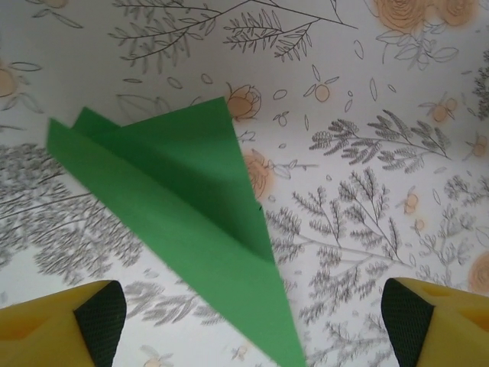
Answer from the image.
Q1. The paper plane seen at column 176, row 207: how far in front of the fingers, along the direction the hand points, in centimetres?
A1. Estimated 6.0 centimetres.

